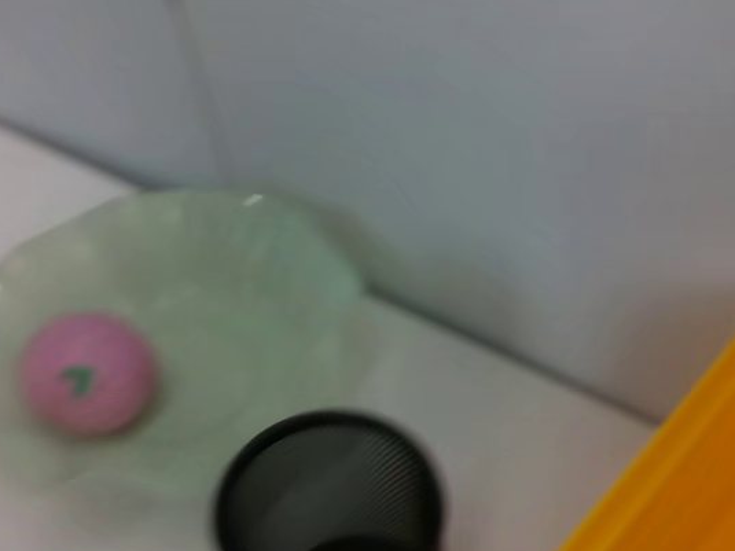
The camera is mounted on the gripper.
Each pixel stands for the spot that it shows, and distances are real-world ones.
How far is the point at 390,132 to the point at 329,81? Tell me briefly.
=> It comes to 4.1 centimeters.
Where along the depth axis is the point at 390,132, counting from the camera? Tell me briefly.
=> Looks like 42.0 centimeters.
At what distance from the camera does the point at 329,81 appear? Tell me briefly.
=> I'd say 42.6 centimeters.
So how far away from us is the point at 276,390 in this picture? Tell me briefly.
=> 45.8 centimeters.
